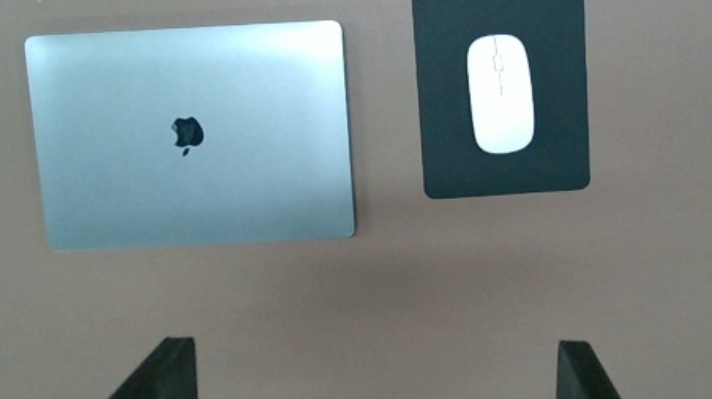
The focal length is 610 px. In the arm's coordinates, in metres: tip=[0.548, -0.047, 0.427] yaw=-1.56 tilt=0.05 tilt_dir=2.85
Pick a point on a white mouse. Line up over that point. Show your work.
White mouse: pixel (498, 57)
Where the gripper would land: (413, 126)
Error right in the image ≈ 0.081 m
Error up in the image ≈ 0.065 m
Image right, in the arm's axes = (cos(yaw), sin(yaw)) = (cos(-1.56), sin(-1.56)) = (0.011, -1.000)
Image up, in the arm's axes = (-sin(yaw), cos(yaw)) = (1.000, 0.011)
Move = error right · image right + error up · image up = 0.081 · (0.011, -1.000) + 0.065 · (1.000, 0.011) = (0.066, -0.080) m
Goal = tip + move = (0.548, -0.047) + (0.066, -0.080) = (0.614, -0.127) m
Distance to move = √(0.066² + (-0.080)²) = 0.104 m
Lined up to begin with (within 0.02 m)? 0.104 ≥ 0.02, so no
